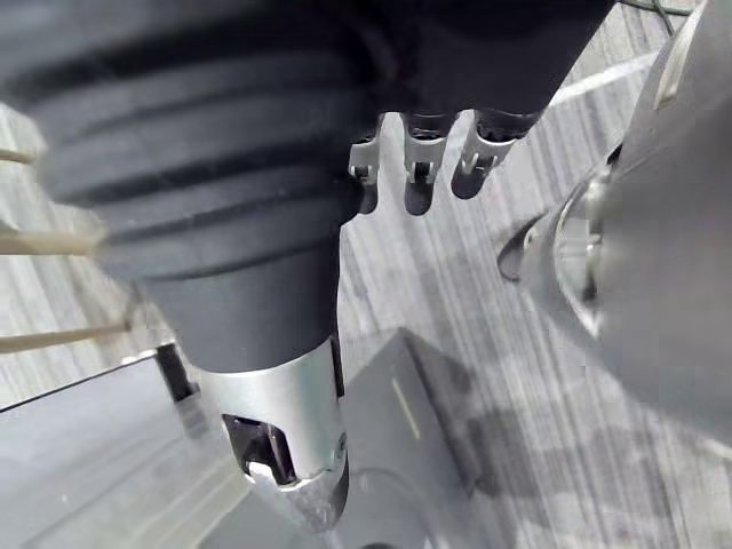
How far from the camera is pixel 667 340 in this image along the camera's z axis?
11.4 centimetres

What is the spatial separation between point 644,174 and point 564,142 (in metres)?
0.463

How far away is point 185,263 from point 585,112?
0.613m

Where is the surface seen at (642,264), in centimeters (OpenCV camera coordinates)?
(10.1, -0.7, 12.4)

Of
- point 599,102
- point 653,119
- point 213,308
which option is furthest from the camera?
point 599,102

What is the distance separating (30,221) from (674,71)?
1.184m

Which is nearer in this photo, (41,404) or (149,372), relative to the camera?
(41,404)

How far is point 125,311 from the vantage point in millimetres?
815

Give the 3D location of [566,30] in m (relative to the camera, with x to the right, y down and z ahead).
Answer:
(0.042, -0.051, 0.070)

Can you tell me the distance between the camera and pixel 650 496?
0.539 metres

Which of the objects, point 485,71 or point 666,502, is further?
point 666,502

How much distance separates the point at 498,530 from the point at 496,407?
0.786 feet

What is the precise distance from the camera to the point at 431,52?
6.7 cm

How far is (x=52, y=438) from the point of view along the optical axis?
512 mm

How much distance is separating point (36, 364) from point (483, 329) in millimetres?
1182

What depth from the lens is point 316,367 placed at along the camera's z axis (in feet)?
0.211

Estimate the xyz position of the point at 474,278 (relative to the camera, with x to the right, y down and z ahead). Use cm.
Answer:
(19.2, -1.2, 57.3)

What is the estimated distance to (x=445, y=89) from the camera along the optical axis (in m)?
0.081

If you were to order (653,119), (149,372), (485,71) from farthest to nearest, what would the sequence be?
(149,372), (653,119), (485,71)

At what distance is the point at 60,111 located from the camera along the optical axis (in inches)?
1.64

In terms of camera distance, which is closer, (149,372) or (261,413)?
(261,413)

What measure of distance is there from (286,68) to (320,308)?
0.120 feet

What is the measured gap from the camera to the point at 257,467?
64mm
